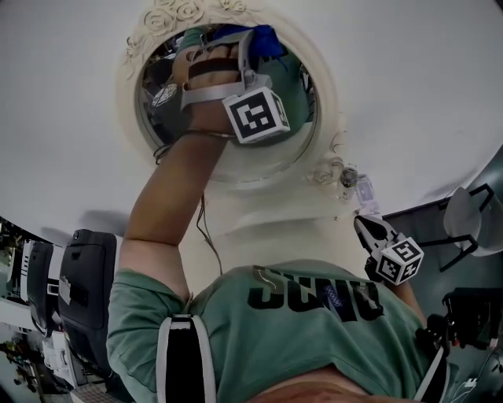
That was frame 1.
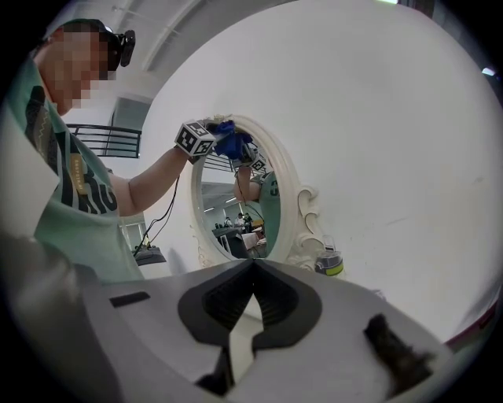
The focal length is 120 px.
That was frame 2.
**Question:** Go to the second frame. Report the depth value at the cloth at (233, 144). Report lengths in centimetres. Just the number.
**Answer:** 41.5

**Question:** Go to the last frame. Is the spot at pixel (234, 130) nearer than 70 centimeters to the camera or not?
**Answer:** Yes.

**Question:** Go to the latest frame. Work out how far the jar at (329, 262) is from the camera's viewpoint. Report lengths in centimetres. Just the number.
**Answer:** 18.6

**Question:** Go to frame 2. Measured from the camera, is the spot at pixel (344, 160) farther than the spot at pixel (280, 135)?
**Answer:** No.

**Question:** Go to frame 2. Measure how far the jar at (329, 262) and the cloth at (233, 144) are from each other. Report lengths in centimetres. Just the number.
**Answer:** 45.7

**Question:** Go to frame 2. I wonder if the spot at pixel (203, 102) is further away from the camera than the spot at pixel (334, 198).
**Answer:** Yes.

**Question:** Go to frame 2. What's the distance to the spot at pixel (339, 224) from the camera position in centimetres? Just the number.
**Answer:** 27.4

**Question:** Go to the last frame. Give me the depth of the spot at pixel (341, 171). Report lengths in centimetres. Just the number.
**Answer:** 26.1

